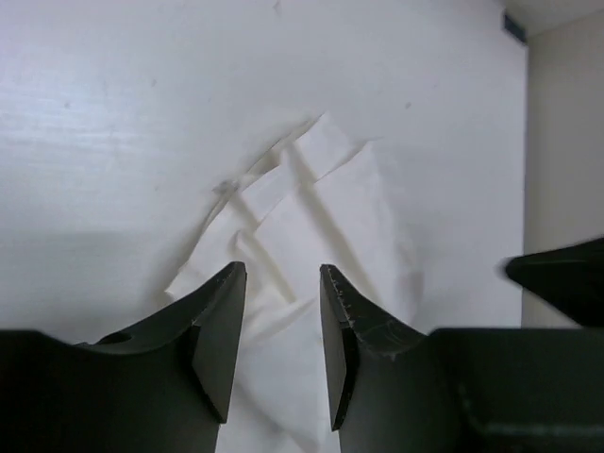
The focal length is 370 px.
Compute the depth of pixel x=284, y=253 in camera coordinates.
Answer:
32.3 cm
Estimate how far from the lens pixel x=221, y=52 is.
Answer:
27.5 cm
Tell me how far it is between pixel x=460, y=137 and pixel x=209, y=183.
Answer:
40.3 cm
